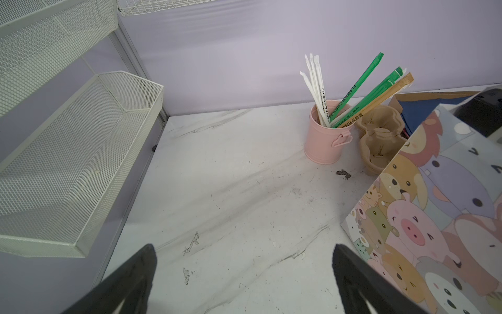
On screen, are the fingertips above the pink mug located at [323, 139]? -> no
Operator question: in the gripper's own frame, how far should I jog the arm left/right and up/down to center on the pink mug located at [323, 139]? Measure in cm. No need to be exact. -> 18cm to the right / 6cm down
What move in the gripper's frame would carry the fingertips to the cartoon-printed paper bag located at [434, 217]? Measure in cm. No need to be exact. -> 19cm to the right / 4cm down / 7cm forward
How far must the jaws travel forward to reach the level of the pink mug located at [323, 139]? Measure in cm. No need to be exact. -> around 30cm
